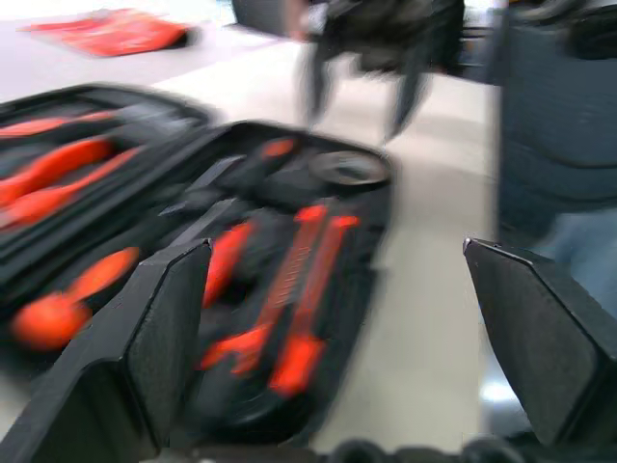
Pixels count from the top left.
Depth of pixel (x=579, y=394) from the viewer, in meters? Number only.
0.062
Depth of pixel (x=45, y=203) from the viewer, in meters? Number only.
0.192
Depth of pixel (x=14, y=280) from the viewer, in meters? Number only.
0.150
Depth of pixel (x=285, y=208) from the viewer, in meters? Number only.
0.245
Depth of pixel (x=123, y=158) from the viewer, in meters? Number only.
0.233
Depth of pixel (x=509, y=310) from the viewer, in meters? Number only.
0.082
